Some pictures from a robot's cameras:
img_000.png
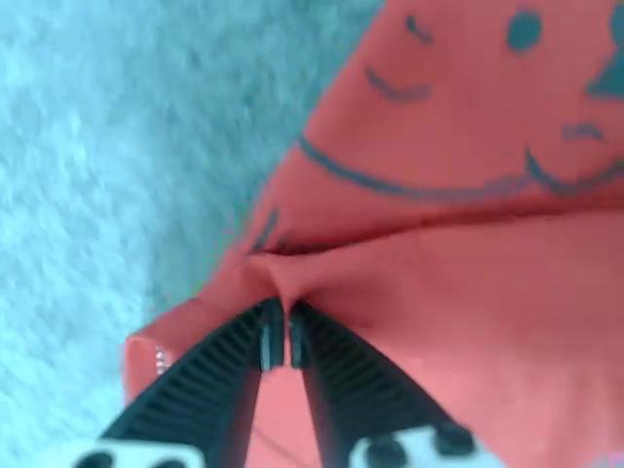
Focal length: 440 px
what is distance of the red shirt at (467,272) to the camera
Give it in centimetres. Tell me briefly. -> Approximately 12.9 cm.
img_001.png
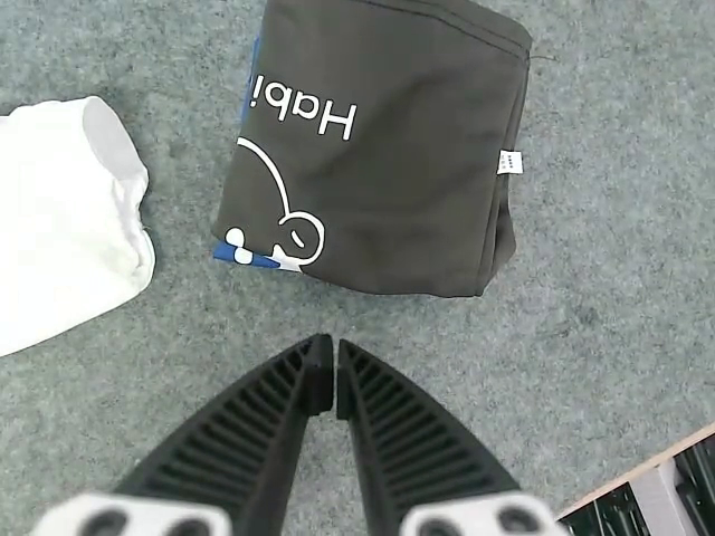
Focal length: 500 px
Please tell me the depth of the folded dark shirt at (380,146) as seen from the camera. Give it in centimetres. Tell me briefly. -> I'd say 26.3 cm.
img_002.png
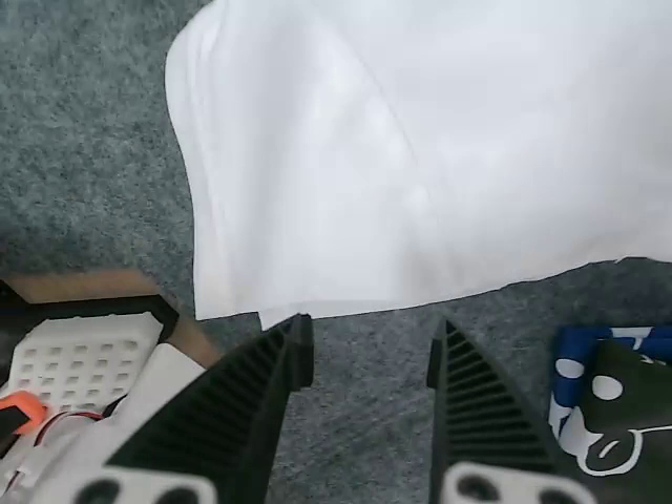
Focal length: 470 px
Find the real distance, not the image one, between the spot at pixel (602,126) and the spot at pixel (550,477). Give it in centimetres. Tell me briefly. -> roughly 14.1 cm
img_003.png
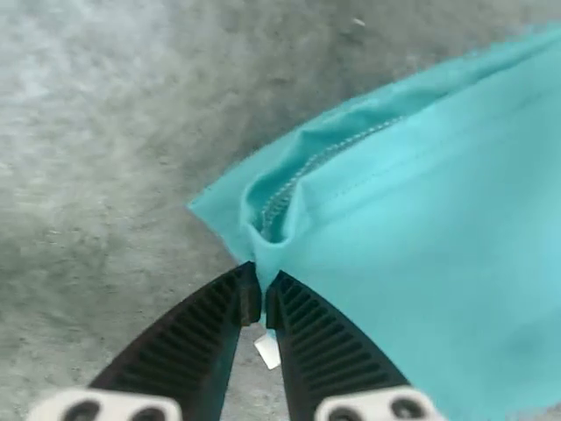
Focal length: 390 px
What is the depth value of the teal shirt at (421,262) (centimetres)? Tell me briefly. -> Estimated at 16.1 cm.
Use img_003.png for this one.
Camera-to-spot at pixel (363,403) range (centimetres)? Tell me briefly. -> It's about 7.4 cm away.
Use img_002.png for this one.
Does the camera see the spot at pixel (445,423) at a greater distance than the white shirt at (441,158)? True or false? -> false
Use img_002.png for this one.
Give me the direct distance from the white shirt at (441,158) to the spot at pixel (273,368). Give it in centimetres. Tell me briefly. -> 10.7 cm
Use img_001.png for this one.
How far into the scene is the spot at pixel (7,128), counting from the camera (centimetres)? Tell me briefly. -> 26.9 cm, roughly.
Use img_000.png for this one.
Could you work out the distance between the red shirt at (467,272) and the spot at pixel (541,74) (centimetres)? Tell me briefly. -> Best guess: 5.6 cm.
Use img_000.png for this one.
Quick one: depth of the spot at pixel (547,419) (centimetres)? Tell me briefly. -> Maybe 14.0 cm.
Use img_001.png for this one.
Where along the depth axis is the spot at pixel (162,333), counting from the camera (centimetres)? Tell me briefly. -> That's 27.7 cm.
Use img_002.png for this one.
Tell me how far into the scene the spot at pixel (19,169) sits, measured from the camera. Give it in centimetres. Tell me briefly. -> 18.1 cm from the camera.
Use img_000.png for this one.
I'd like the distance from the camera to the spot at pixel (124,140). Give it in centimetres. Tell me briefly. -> The camera is 13.4 cm from the spot at pixel (124,140).
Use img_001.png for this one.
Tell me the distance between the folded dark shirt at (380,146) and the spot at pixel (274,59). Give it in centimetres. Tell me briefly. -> The distance is about 7.1 cm.
